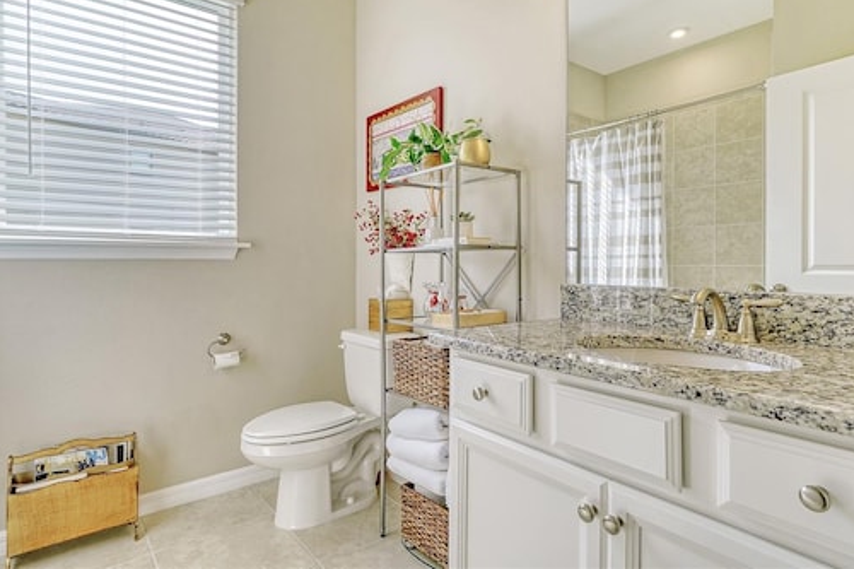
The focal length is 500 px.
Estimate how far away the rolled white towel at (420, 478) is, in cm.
172.9
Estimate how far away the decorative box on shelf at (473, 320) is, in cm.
180.6
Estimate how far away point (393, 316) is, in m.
2.289
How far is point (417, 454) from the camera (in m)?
1.708
